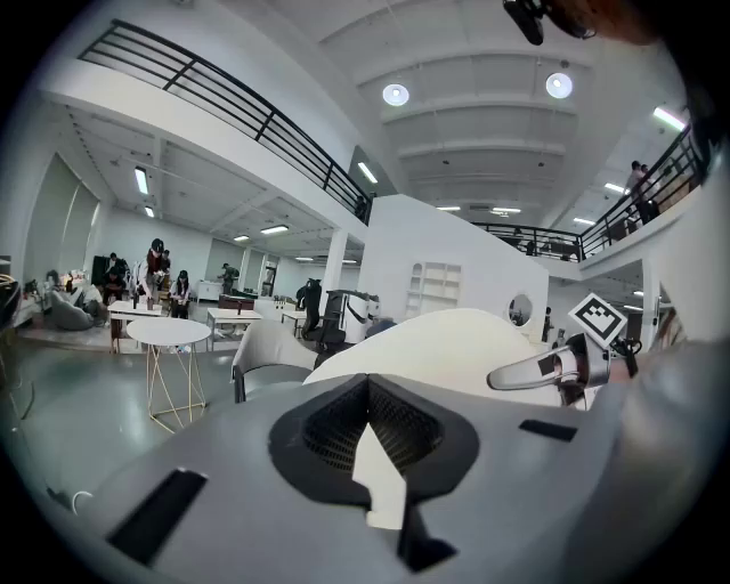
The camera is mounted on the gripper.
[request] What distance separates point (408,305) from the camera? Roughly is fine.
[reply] 3.4 meters
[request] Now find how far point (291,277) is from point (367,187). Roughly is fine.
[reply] 4.3 meters
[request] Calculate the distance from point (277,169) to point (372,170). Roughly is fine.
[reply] 3.8 meters
